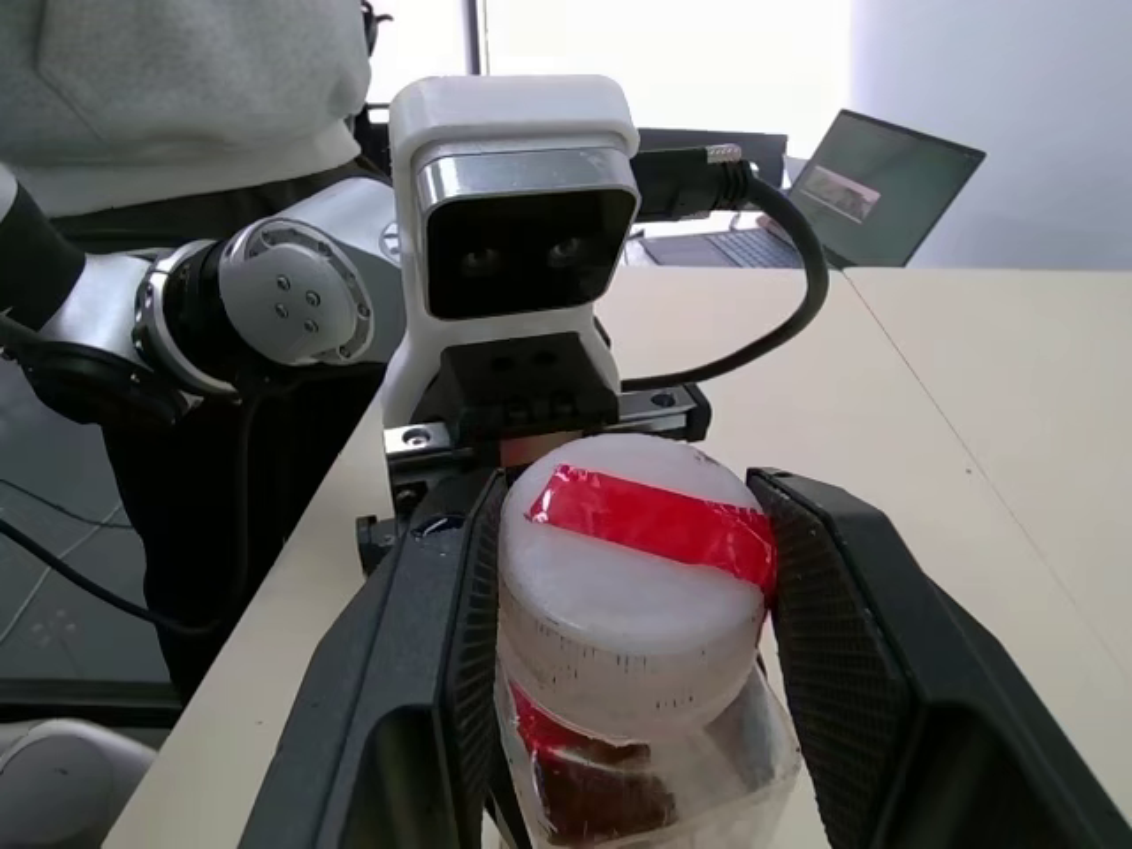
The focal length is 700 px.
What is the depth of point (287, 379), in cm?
28.4
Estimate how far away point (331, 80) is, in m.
0.519
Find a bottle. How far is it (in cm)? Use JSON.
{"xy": [650, 738], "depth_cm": 9.1}
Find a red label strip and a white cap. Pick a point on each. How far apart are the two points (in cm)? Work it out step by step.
Red label strip: pixel (674, 526), depth ≈ 9.0 cm
White cap: pixel (627, 641), depth ≈ 8.2 cm
Offset across the image ≈ 1.4 cm
Depth offset = 9.0 - 8.2 = 0.8 cm
Straight-line distance = sqrt(offset across the image^2 + depth offset^2) = sqrt(1.4^2 + 0.8^2) = 1.6 cm
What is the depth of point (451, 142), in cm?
11.7
